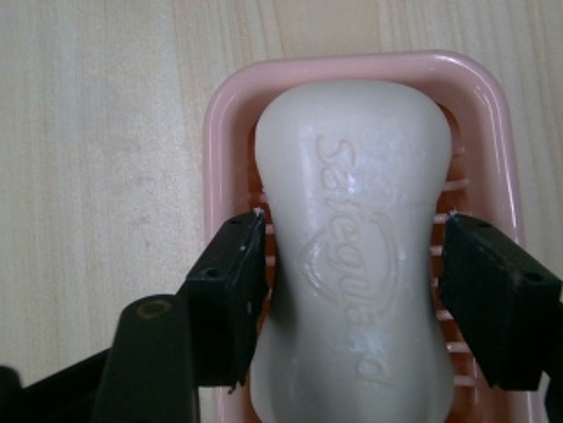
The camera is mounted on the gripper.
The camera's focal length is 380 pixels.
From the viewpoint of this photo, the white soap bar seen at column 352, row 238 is 73mm away.
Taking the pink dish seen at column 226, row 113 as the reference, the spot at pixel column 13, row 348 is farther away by 37mm.
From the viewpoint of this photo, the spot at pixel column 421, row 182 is 79mm away.
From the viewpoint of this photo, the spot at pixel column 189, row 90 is 144mm away.
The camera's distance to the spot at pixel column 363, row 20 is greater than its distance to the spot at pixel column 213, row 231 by 36mm.
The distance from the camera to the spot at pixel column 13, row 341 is 144mm.
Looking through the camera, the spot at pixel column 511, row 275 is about 62mm away.
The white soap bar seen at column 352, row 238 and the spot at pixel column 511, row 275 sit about 28mm from each other.
